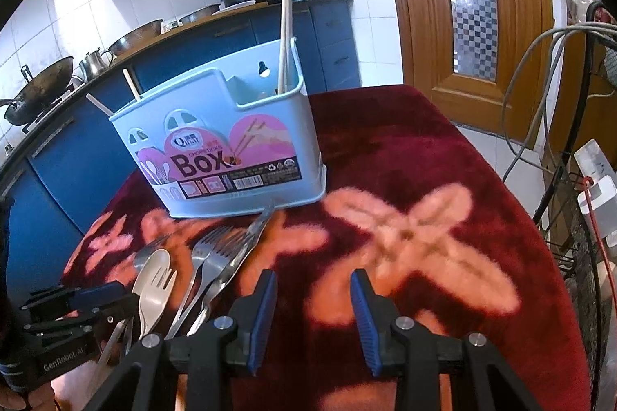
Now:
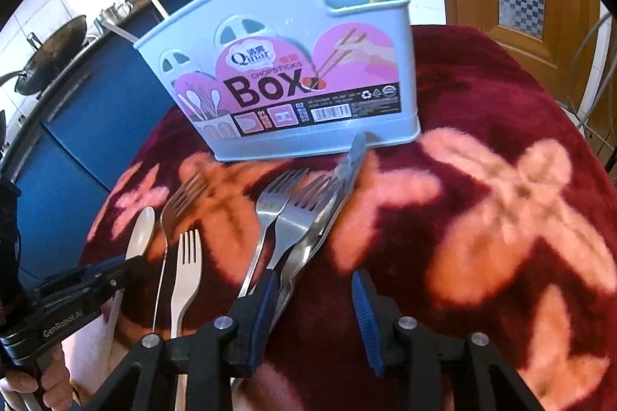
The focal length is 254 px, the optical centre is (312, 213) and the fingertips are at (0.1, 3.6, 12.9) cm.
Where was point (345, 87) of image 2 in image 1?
[255, 162]
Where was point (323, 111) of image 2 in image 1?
[241, 181]
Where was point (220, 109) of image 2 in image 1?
[169, 177]
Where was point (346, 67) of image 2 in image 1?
[253, 148]
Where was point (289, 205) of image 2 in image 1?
[213, 253]
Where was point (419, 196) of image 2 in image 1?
[309, 245]
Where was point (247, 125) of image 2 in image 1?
[189, 190]
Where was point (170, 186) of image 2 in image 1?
[134, 234]
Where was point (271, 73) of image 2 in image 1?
[202, 153]
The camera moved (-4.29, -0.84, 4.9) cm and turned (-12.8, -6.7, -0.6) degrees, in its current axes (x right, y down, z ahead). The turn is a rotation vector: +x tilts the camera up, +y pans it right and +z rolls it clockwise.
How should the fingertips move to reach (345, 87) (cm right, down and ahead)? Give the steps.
Match in image 1: (255, 162)
Lens distortion: too large to triangulate
Depth ≈ 13.7 cm
Right of the camera ≈ 2.0 cm
Down from the camera ≈ -7.5 cm
Offset = (right, down, depth) - fingertips = (2.0, -7.5, 13.7) - (0.1, 3.6, 12.9) = (1.9, -11.1, 0.8) cm
Between the fingers? no
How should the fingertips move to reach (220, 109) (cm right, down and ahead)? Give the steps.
Match in image 1: (169, 177)
Lens distortion: too large to triangulate
Depth ≈ 16.3 cm
Right of the camera ≈ -6.7 cm
Down from the camera ≈ -7.5 cm
Offset = (right, down, depth) - fingertips = (-6.7, -7.5, 16.3) - (0.1, 3.6, 12.9) = (-6.8, -11.1, 3.4) cm
Between the fingers? no
